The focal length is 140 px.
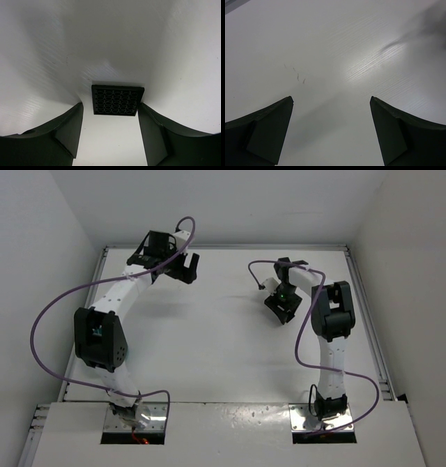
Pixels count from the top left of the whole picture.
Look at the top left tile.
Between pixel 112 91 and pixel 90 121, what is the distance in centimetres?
7.1

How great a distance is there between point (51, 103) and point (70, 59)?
0.07 metres

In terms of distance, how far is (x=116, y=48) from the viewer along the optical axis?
9.4 centimetres

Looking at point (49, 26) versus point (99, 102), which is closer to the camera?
point (49, 26)

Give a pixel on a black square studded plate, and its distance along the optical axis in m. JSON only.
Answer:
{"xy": [117, 100], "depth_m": 0.134}

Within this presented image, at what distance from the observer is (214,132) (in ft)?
0.65

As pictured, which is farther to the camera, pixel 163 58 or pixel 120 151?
pixel 120 151

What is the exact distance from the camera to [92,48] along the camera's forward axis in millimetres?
95

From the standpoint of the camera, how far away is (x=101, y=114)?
6.44 inches

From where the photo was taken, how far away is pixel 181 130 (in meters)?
0.07

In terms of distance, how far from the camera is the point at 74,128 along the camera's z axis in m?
0.11

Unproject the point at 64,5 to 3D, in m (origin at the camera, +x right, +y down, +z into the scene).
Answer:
(-0.027, -0.044, 0.074)

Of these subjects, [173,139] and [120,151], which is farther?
[120,151]

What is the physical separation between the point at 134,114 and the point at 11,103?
0.445ft

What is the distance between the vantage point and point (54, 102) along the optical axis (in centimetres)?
14.4

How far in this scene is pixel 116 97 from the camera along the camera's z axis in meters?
0.13

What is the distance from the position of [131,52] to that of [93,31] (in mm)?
30

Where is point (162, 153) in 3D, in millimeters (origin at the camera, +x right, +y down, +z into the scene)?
(29, 40, 78)
